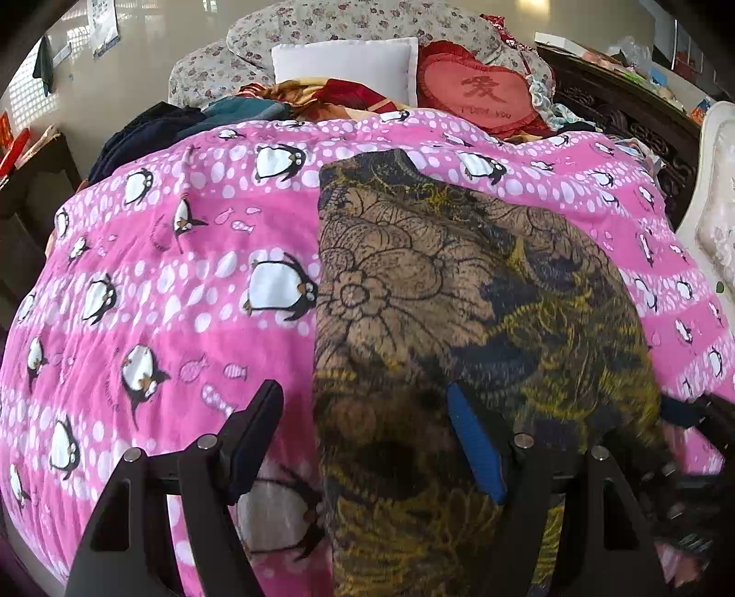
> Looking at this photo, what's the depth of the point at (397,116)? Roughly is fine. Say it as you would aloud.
fifteen inches
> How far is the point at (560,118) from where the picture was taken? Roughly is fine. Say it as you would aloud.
twenty-three inches
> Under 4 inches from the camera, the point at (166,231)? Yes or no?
no
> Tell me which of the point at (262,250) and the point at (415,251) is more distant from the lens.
the point at (262,250)
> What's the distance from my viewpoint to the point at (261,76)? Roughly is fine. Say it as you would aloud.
twenty-two inches
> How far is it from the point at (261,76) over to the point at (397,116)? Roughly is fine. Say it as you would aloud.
twenty-one inches
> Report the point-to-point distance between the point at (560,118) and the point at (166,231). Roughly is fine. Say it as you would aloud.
forty inches
